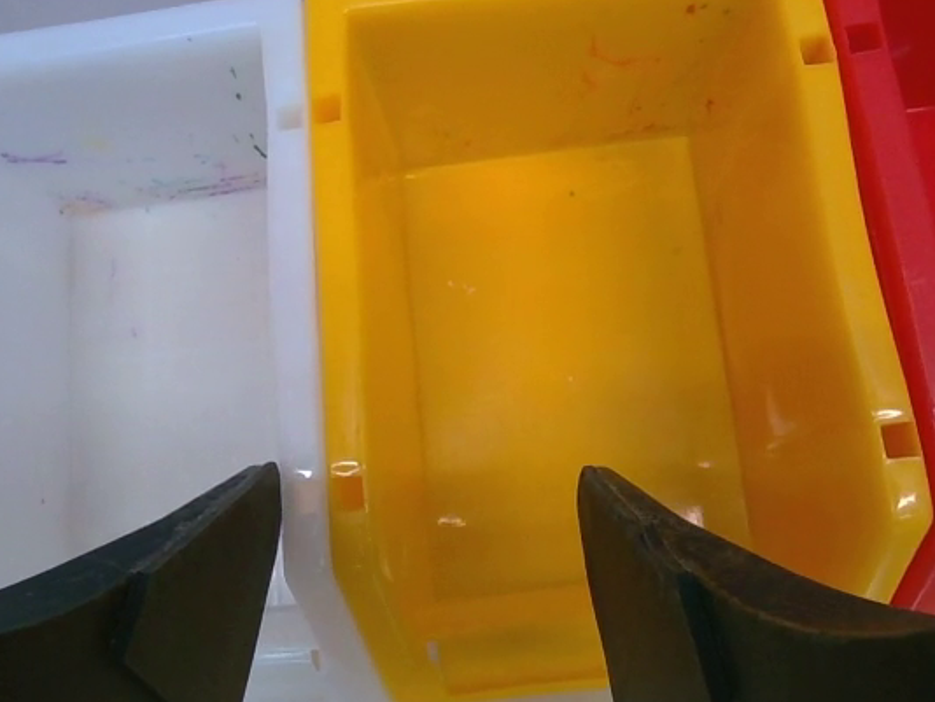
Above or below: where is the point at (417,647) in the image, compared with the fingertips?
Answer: Below
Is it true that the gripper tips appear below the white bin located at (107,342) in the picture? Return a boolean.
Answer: True
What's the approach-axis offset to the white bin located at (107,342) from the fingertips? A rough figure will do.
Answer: 89 mm
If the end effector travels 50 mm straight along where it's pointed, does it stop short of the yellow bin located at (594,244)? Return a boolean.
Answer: True
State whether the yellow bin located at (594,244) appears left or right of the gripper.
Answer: Right
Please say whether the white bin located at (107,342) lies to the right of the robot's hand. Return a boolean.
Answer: False
